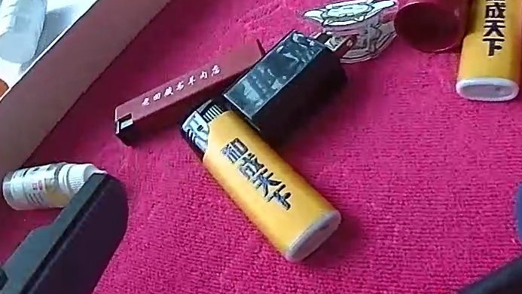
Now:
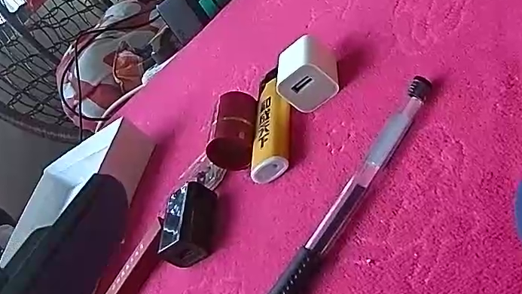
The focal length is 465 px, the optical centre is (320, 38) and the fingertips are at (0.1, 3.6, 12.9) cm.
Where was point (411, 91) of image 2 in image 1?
out of view
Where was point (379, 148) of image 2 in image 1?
out of view
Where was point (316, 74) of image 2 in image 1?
out of view
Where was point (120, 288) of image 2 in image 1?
[156, 111]
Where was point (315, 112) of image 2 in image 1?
out of view
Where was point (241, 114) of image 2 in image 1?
out of view
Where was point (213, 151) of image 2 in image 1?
[408, 15]
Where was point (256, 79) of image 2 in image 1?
out of view
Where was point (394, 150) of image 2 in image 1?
out of view
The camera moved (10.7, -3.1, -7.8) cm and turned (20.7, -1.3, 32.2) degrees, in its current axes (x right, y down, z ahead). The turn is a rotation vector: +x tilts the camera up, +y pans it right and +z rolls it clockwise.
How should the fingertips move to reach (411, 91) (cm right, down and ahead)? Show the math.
Match in image 1: out of view, so can't triangulate
Depth by eye ~ 18.7 cm
Right of the camera = (x - centre x) * depth / focal length = (411 - 320) * 18.7 / 465 = 3.7 cm
Down from the camera = (y - centre y) * depth / focal length = (91 - 38) * 18.7 / 465 = 2.1 cm
Offset = (right, down, depth) - fingertips = (3.7, 2.1, 18.7) - (0.1, 3.6, 12.9) = (3.6, -1.5, 5.8) cm
Between the fingers? no
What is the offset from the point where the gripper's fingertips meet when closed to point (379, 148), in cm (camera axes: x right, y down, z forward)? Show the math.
Match in image 1: out of view, so can't triangulate
Depth by eye ~ 18.0 cm
Right of the camera = (x - centre x) * depth / focal length = (379 - 320) * 18.0 / 465 = 2.3 cm
Down from the camera = (y - centre y) * depth / focal length = (148 - 38) * 18.0 / 465 = 4.3 cm
Offset = (right, down, depth) - fingertips = (2.3, 4.3, 18.0) - (0.1, 3.6, 12.9) = (2.2, 0.7, 5.1) cm
Between the fingers? no
